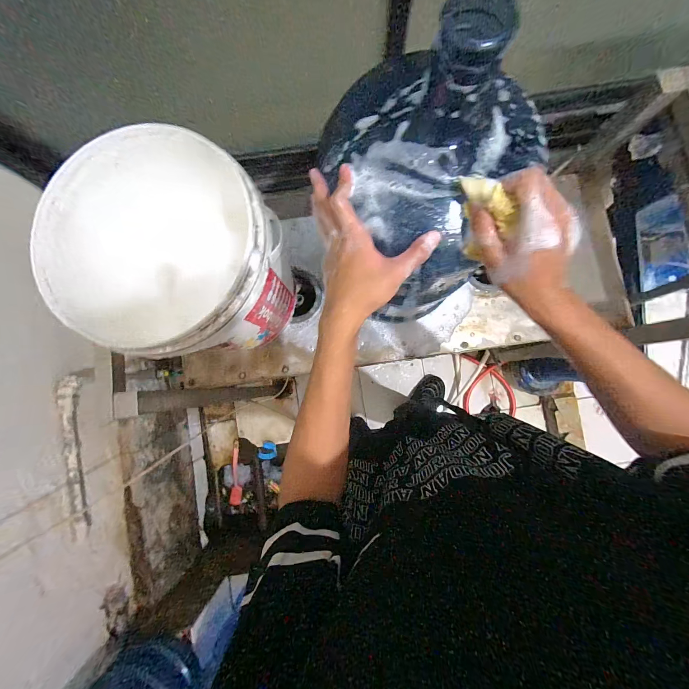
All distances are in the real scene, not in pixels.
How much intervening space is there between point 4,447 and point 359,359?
747 mm

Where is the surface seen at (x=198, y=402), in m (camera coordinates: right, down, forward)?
(-0.641, 0.258, 1.333)

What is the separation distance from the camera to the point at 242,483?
1.413 meters

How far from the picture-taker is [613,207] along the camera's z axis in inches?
28.05

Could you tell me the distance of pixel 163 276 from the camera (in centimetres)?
60.6

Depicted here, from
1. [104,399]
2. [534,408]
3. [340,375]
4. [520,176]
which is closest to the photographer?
[520,176]

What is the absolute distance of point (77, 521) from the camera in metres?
0.738

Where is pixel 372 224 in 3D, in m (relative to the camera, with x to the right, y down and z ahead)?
(0.029, -0.125, 0.315)

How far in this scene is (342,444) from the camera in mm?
348

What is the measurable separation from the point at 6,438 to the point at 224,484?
0.967 m

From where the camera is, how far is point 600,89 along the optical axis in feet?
2.054

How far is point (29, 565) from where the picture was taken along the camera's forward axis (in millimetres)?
609

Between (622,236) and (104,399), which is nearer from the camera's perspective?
(622,236)

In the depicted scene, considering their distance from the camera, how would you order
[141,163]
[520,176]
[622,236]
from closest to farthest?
1. [520,176]
2. [141,163]
3. [622,236]

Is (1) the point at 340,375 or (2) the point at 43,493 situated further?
(2) the point at 43,493

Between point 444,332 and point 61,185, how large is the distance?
2.223 ft

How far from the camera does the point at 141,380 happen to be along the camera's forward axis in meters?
1.033

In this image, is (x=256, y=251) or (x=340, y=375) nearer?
(x=340, y=375)

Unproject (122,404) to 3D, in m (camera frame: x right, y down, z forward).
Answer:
(-0.685, 0.184, 0.932)

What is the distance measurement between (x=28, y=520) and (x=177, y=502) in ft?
1.651

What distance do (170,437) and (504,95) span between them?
1311 mm

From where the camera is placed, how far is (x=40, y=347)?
2.180 ft

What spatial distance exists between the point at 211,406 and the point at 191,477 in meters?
0.306
